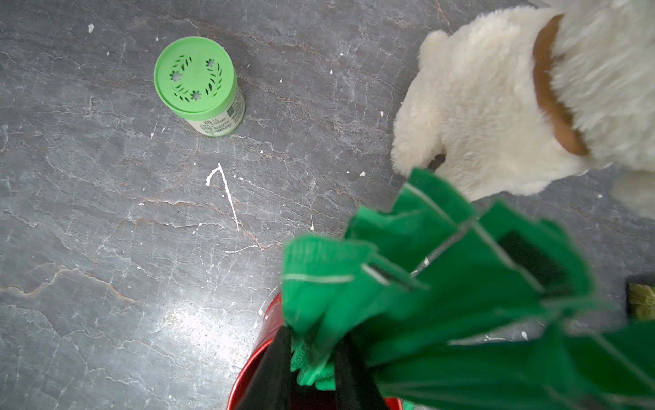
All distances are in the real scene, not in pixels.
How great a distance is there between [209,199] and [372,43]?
244mm

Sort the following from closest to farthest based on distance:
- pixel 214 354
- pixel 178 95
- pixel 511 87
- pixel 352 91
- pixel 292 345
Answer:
pixel 292 345
pixel 511 87
pixel 178 95
pixel 214 354
pixel 352 91

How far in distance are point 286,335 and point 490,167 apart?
6.95 inches

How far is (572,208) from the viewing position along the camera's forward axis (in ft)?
0.85

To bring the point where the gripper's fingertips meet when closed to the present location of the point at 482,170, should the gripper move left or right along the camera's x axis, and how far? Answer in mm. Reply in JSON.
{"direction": "right", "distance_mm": 125}

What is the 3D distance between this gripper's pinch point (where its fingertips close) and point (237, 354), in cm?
17.2

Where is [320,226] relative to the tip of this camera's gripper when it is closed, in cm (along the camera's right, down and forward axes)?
(0.4, -3.0, 14.5)

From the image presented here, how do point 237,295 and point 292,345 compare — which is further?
point 237,295

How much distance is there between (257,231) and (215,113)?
10.9cm

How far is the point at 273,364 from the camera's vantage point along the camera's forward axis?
0.07 metres

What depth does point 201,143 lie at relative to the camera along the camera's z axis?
242mm

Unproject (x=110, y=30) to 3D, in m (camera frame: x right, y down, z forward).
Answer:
(-0.223, -0.178, 0.249)

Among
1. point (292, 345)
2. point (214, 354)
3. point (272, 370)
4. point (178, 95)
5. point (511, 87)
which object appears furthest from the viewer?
point (214, 354)

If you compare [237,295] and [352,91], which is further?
[352,91]

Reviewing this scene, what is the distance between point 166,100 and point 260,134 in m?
0.09

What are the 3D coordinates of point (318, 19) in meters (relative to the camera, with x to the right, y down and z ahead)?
(0.003, -0.199, 0.263)

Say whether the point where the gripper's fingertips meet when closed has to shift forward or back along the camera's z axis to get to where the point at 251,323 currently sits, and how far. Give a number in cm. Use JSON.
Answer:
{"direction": "forward", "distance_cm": 13.2}

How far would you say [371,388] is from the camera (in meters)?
0.06

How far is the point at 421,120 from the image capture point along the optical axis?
0.679ft

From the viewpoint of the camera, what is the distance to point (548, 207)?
10.10 inches

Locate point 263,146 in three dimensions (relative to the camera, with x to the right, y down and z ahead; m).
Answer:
(-0.055, -0.059, 0.245)

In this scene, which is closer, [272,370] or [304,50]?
[272,370]

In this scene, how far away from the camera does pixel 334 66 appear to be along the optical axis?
25.9 cm

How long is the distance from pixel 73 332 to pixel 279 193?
0.755ft

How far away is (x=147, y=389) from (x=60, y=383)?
79mm

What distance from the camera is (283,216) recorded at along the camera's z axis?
23.9 cm

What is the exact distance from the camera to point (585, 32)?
0.11 m
